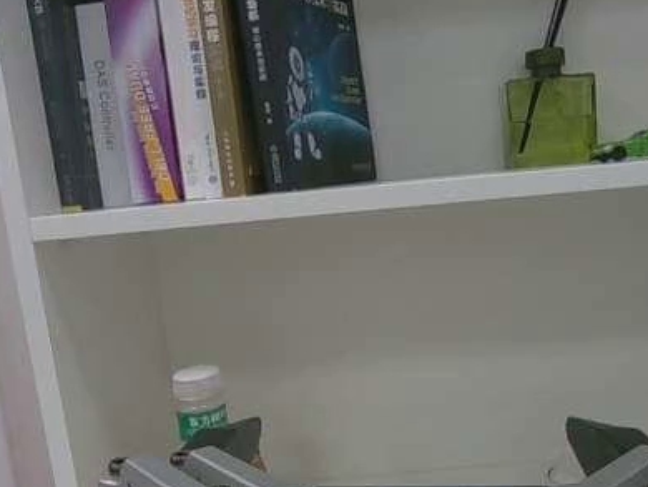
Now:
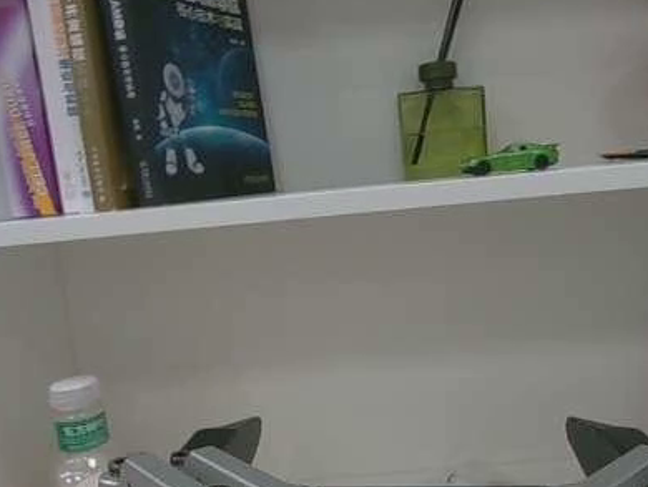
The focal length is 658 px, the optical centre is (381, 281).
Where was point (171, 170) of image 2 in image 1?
[298, 155]
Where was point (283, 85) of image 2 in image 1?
[384, 72]
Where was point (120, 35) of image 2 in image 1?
[253, 16]
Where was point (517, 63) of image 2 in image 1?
[622, 51]
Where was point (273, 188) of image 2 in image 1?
[374, 176]
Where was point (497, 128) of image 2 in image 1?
[600, 117]
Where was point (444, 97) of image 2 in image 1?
[551, 84]
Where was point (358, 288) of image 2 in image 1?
[455, 279]
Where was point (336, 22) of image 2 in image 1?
[440, 8]
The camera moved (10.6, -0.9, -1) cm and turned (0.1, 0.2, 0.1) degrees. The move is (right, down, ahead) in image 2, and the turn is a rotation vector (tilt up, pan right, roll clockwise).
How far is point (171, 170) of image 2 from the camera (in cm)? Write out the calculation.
Same point in image 1: (298, 155)
Lens distortion: small
Corrected for the turn = (298, 155) rotated by (-0.1, -0.2, -0.1) degrees = (295, 156)
Shift in x = 295 − 171 = 124 px
Pixels from centre = 295 − 381 = -86 px
Depth = (focal length × move right − pixels from centre × move ahead) / shift = (658 × 10.6 − (-86) × (-1)) / 124 = (6974.8 − 86) / 124 = 6888.8 / 124 = 55.6 cm
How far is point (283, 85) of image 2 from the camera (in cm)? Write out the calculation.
Same point in image 1: (384, 72)
Lens distortion: small
Corrected for the turn = (384, 72) rotated by (-0.1, -0.2, -0.1) degrees = (381, 73)
Shift in x = 381 − 283 = 98 px
Pixels from centre = 381 − 381 = 0 px
Depth = (focal length × move right − pixels from centre × move ahead) / shift = (658 × 10.6 − 0 × (-1)) / 98 = (6974.8 − 0) / 98 = 6974.8 / 98 = 71.2 cm
